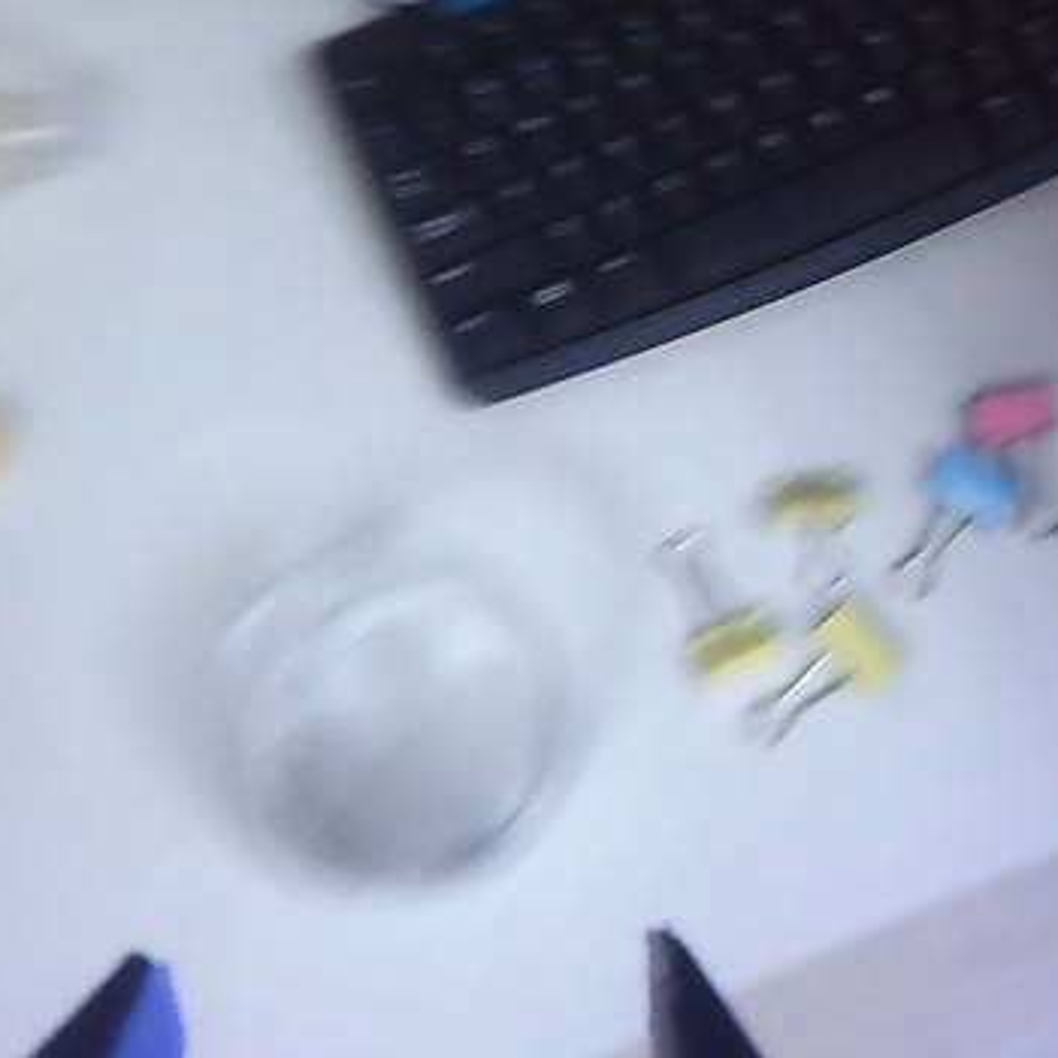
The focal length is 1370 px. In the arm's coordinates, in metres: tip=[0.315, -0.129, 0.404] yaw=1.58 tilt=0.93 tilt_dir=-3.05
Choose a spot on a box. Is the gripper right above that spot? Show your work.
Box: pixel (394, 717)
Spot straight below the gripper: (627, 1031)
Error right in the image ≈ -0.073 m
Error up in the image ≈ 0.090 m
Image right, in the arm's axes = (cos(yaw), sin(yaw)) = (cos(1.58), sin(1.58)) = (-0.009, 1.000)
Image up, in the arm's axes = (-sin(yaw), cos(yaw)) = (-1.000, -0.009)
Move = error right × image right + error up × image up = -0.073 × (-0.009, 1.000) + 0.090 × (-1.000, -0.009) = (-0.089, -0.074) m
Target = tip + move = (0.315, -0.129) + (-0.089, -0.074) = (0.226, -0.203) m
Distance to move = √((-0.089)² + (-0.074)²) = 0.116 m
Lined up (within 0.02 m)? 0.116 ≥ 0.02, so no
